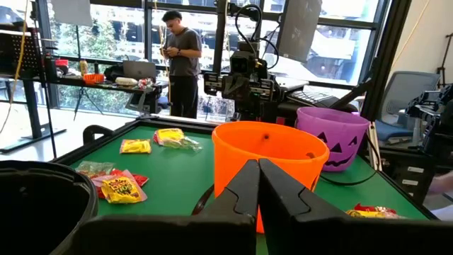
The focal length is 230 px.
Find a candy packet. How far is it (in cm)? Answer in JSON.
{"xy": [168, 137], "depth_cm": 64.4}
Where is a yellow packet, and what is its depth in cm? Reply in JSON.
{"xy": [137, 145], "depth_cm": 58.8}
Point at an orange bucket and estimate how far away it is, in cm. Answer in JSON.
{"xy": [248, 140], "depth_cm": 44.1}
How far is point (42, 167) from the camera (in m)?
0.217
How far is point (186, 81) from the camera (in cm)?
271.8
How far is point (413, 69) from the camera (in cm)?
289.7
